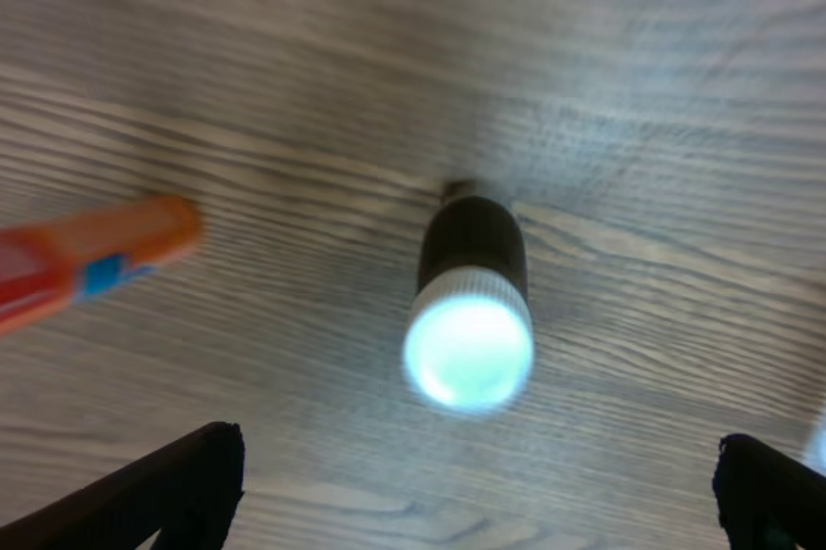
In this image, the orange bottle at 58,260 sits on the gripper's left.
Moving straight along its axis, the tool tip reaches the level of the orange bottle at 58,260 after 0.06 metres.
